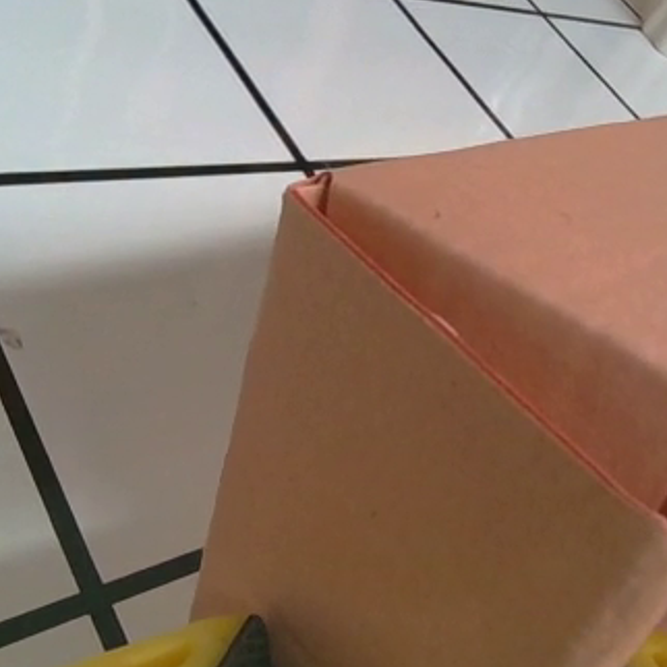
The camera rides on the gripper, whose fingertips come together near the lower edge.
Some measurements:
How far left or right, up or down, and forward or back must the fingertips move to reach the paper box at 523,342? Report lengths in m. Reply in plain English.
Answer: 0.007 m to the right, 0.047 m up and 0.015 m back to reach the paper box at 523,342.
